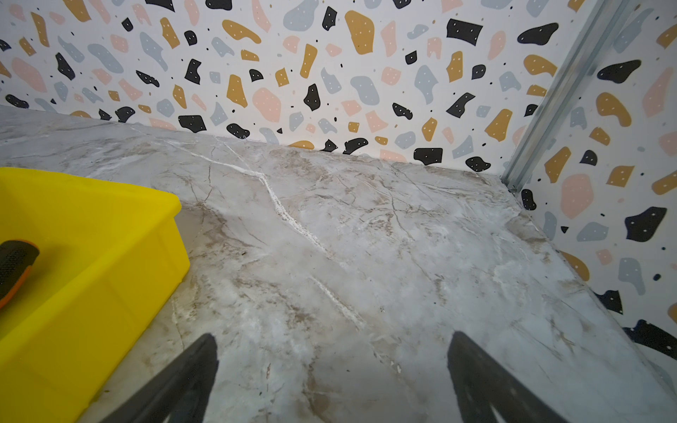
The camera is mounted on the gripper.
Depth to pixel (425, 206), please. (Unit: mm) 350 mm.
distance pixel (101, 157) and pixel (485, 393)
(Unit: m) 0.526 m.
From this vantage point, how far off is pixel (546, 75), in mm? 388 mm.
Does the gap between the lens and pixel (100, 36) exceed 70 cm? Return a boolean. False
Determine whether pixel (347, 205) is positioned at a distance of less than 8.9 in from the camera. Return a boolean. False
